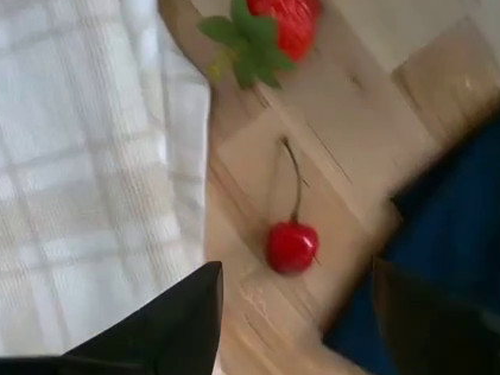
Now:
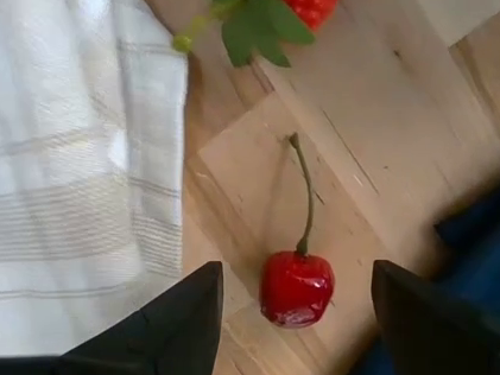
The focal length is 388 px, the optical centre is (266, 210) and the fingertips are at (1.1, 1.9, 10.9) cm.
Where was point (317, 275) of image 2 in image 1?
[306, 236]
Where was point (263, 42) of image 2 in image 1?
[261, 71]
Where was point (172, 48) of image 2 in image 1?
[199, 79]
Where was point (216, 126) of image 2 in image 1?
[229, 132]
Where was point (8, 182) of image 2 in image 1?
[88, 171]
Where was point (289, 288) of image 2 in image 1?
[287, 243]
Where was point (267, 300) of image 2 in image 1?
[272, 255]
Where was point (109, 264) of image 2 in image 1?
[158, 232]
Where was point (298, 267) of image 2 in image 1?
[293, 228]
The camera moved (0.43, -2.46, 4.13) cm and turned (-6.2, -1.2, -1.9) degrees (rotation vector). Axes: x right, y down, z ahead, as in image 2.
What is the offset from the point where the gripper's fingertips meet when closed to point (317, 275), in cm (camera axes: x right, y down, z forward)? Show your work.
In image 1: (306, 236)
Lens distortion: small
Without the rotation = (306, 236) rotated by (6.2, 1.2, 1.9) degrees = (314, 195)
Shift in y = 195 − 275 = -80 px
Pixels from centre = 195 − 210 = -15 px
Depth = (focal length × move down − pixels from centre × move ahead) / shift = (388 × (-2.46) − (-15) × 4.13) / (-80) = (-954.48 − (-61.95)) / (-80) = -892.53 / (-80) = 11.2 cm
Right of the camera = (x − centre x) × depth / focal length = (317 − 266) × 11.2 / 388 = 1.5 cm
Down from the camera = (y − centre y) × depth / focal length = (275 − 210) × 11.2 / 388 = 1.9 cm
Offset = (right, down, depth) − fingertips = (1.5, 1.9, 11.2) − (1.1, 1.9, 10.9) = (0.4, 0.0, 0.3) cm
Between the fingers? yes
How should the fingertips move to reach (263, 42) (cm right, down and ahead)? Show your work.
In image 1: (261, 71)
Lens distortion: small
Without the rotation = (261, 71) rotated by (6.2, 1.2, 1.9) degrees = (275, 22)
Shift in y = 22 − 42 = -20 px
Pixels from centre = 22 − 210 = -188 px
Depth = (focal length × move down − pixels from centre × move ahead) / shift = (388 × (-2.46) − (-188) × 4.13) / (-20) = (-954.48 − (-776.44)) / (-20) = -178.04 / (-20) = 8.9 cm
Right of the camera = (x − centre x) × depth / focal length = (263 − 266) × 8.9 / 388 = -0.1 cm
Down from the camera = (y − centre y) × depth / focal length = (42 − 210) × 8.9 / 388 = -3.9 cm
Offset = (right, down, depth) − fingertips = (-0.1, -3.9, 8.9) − (1.1, 1.9, 10.9) = (-1.2, -5.8, -2.0) cm
Between the fingers? no
